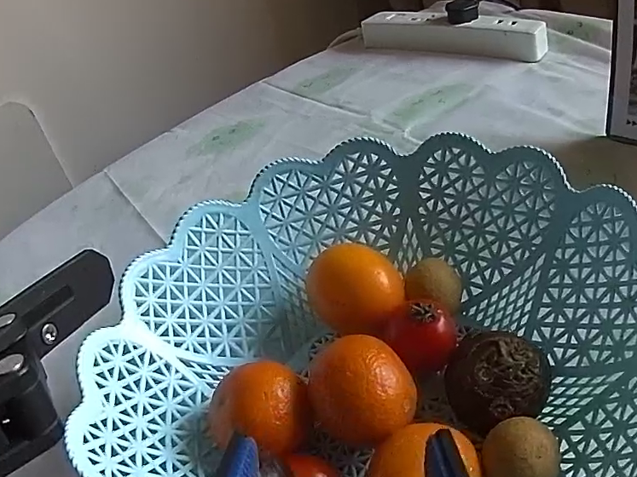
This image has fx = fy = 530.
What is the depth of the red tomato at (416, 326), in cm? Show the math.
Actual span ≈ 2.6 cm
Edge pixels: (400, 308), (447, 361)
Span in the image = √((447 - 400)² + (361 - 308)²) = 71 px
Depth = focal length × actual span / span in the image = 530 × 2.6 / 71 = 19.4 cm
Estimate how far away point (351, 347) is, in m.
0.174
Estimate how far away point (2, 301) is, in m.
0.320
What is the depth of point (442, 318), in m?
0.190
